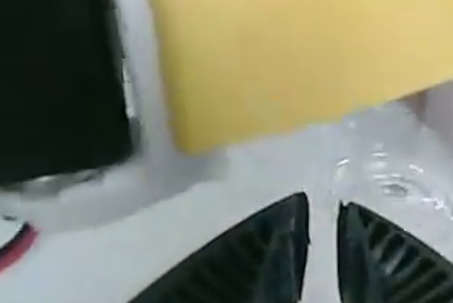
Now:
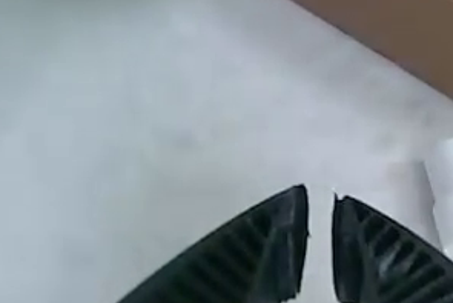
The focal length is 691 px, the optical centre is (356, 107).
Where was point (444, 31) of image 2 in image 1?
out of view
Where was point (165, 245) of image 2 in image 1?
hidden
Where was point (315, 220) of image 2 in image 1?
hidden
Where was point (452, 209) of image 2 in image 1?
out of view
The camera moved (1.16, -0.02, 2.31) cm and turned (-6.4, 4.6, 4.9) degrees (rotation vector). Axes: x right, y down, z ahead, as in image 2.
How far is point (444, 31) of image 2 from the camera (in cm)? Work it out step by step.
In image 1: out of view, so can't triangulate
Estimated depth ≈ 25.2 cm
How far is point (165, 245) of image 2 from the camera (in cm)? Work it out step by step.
In image 1: hidden, so can't triangulate
Estimated depth ≈ 24.0 cm
